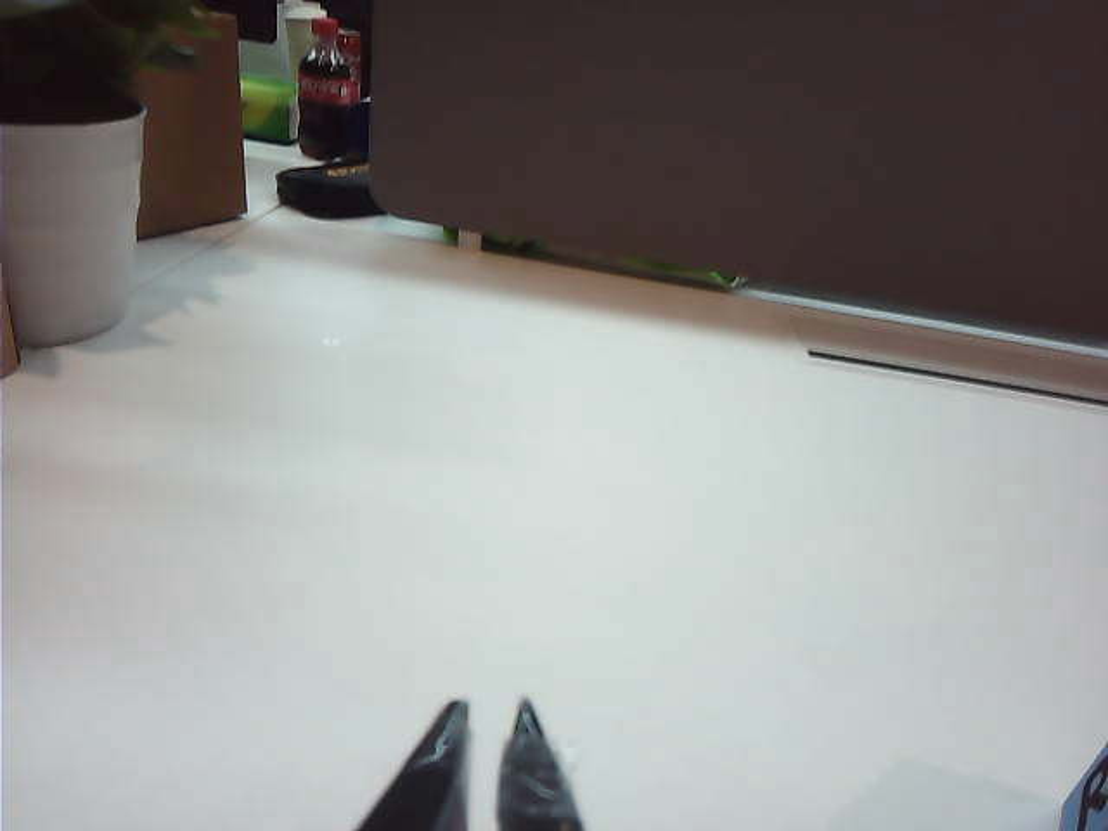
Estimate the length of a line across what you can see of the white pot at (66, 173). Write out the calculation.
True span ≈ 13.9 cm
Opposite edges: (72, 125), (72, 340)
Span in the image = 340 - 125 = 215 px
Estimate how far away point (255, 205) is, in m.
0.833
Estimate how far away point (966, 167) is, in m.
0.716
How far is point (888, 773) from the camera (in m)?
0.306
